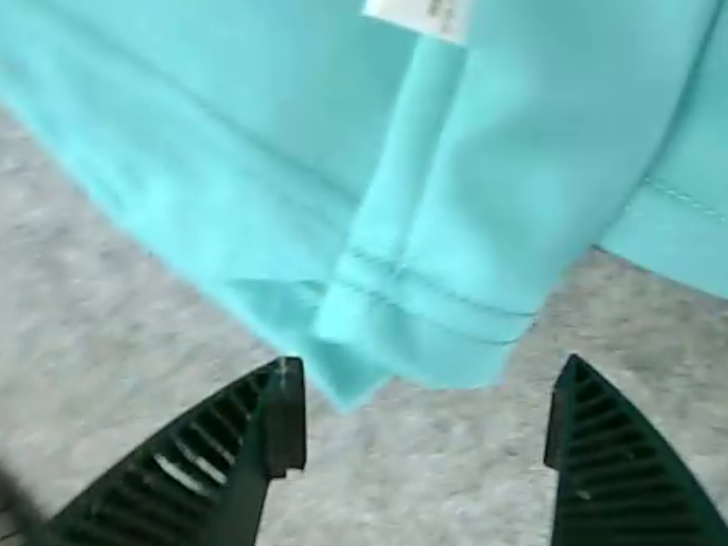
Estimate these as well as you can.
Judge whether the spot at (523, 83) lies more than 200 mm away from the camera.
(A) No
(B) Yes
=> A
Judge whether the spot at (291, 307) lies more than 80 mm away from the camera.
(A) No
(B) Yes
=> B
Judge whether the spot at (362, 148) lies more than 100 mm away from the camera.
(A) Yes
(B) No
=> A
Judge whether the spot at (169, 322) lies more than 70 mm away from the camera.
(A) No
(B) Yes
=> B
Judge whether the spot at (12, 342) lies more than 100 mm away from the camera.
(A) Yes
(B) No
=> A
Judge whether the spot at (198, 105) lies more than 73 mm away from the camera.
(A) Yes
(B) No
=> A
